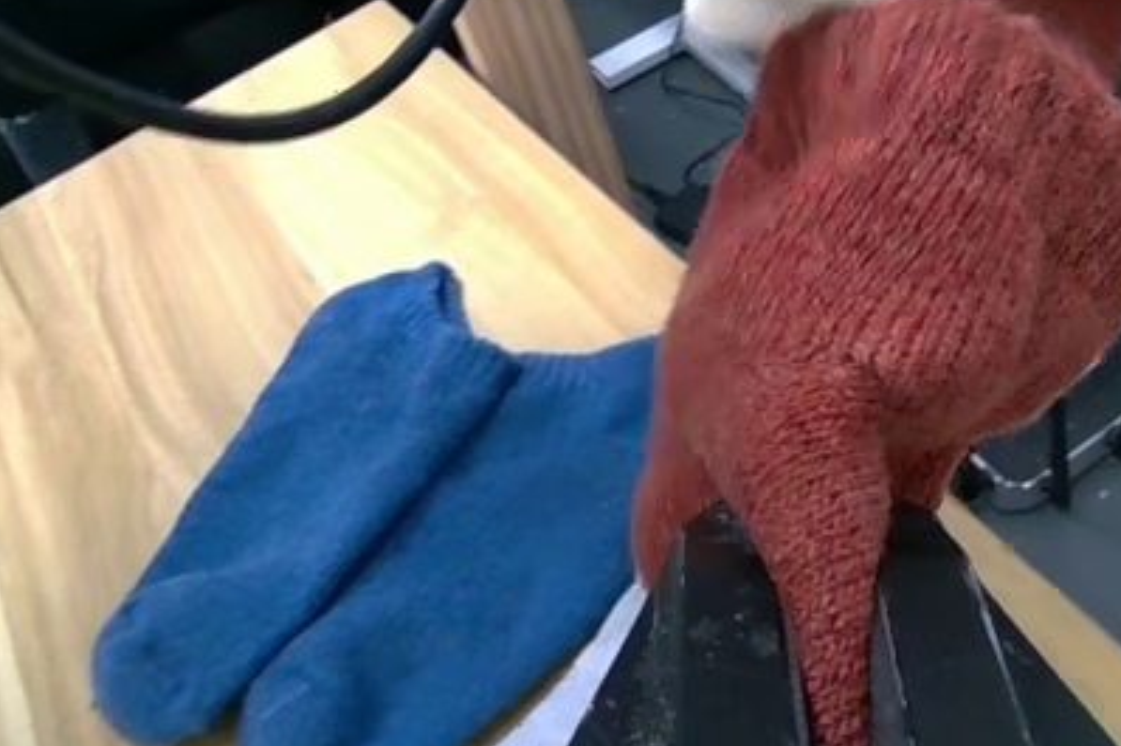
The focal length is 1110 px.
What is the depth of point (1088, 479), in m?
1.070
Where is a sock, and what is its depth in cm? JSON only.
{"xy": [381, 387], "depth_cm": 36.1}
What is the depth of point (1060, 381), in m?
0.095
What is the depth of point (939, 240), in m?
0.080
